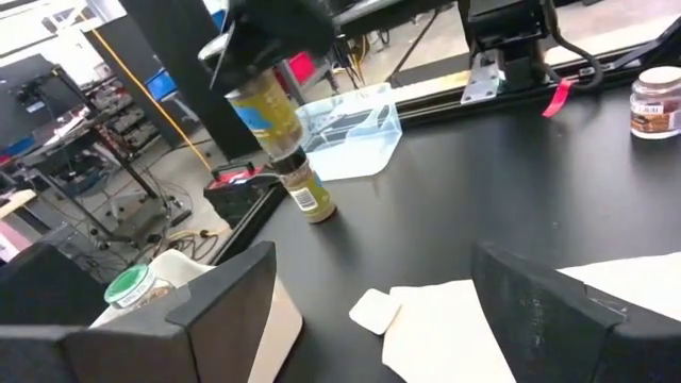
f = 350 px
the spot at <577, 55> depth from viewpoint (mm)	471
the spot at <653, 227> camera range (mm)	262
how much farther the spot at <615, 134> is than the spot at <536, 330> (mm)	280
